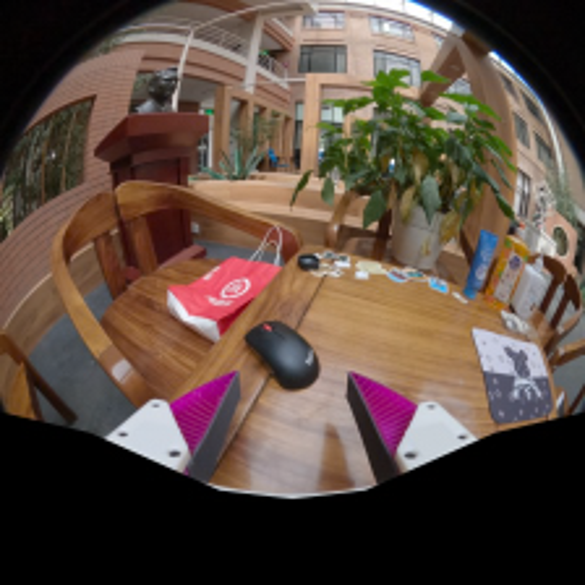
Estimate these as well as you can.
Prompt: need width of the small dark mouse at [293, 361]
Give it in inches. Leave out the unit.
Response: 1.8

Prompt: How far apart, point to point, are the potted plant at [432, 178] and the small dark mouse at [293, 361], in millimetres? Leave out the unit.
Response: 698

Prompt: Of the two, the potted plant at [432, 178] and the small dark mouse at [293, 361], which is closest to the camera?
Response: small dark mouse

